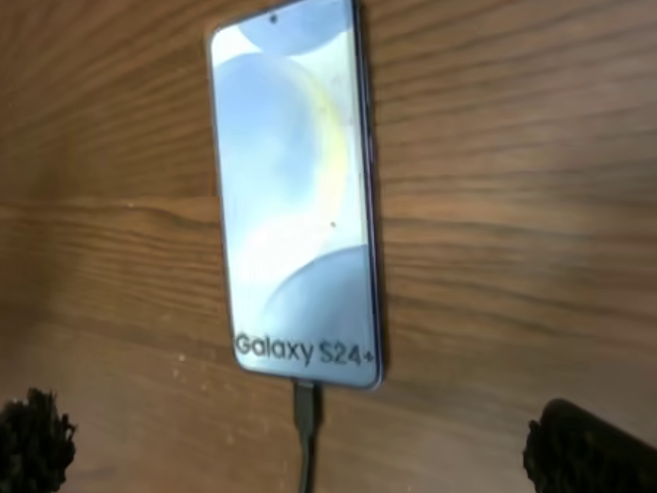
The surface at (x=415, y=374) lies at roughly 18.8 centimetres from the camera.
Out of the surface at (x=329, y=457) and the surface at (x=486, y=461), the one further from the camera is the surface at (x=329, y=457).
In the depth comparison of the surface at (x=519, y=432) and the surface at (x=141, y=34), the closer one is the surface at (x=519, y=432).
